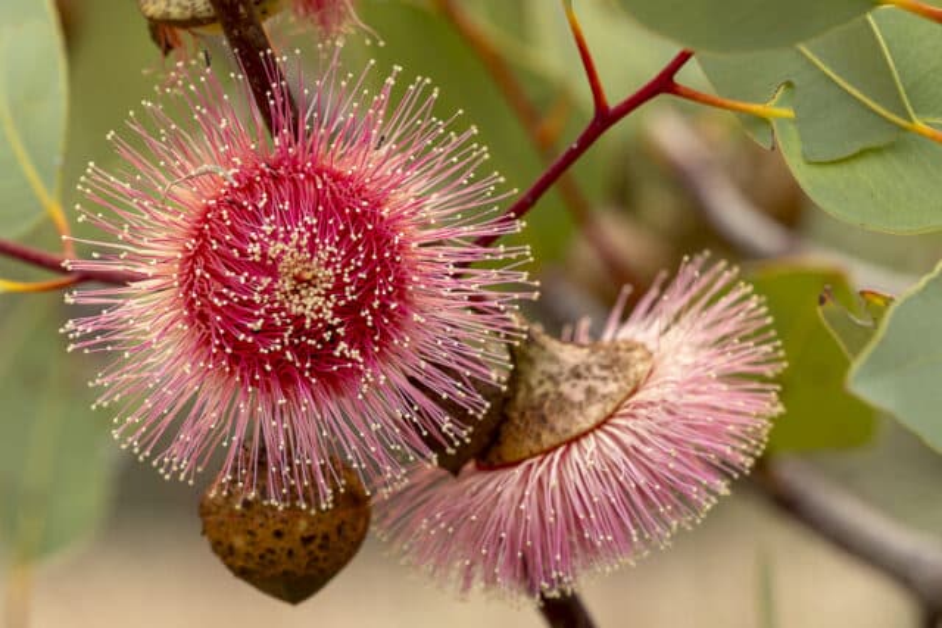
The segment joining the flower center at pixel [296, 278] and the out-of-focus leaf at pixel [811, 364] has a length of six inches.
The estimated width of the pink filament cluster at pixel [298, 284] is two inches.
Comparing the red stem at pixel [593, 136] and the out-of-focus leaf at pixel [811, 364], the more distant object is the out-of-focus leaf.
The flower center measures one inch across.
